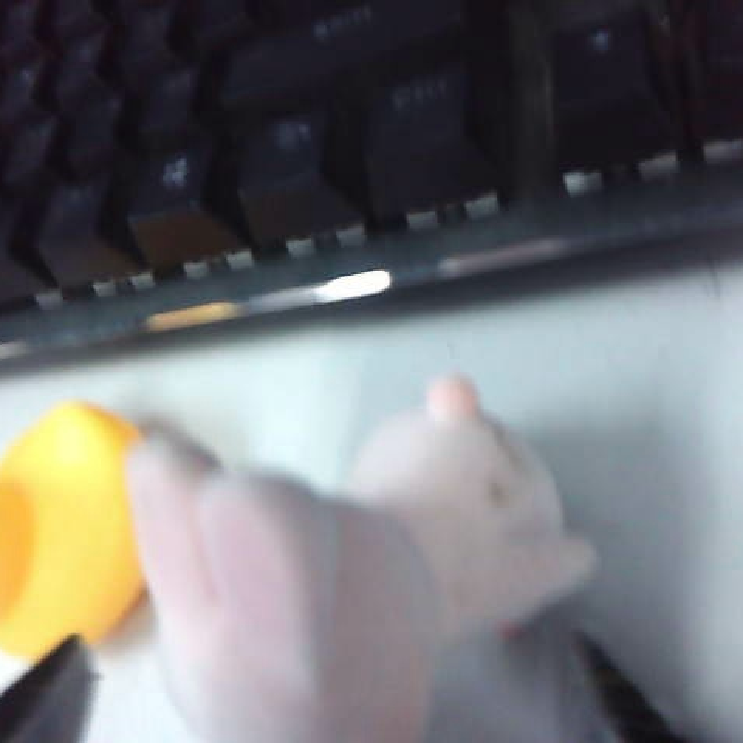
### When the wrist drifts left in the image from above the pale pink rabbit doll, is it going away from or toward the yellow duck?
Toward

### Should someone behind the camera, looking the same way, grab the yellow duck with their left or right hand if they want to reach across their body?
Right

### Suppose the yellow duck and the pale pink rabbit doll traded spots. Would the yellow duck then be farther from the camera than the pale pink rabbit doll?
No

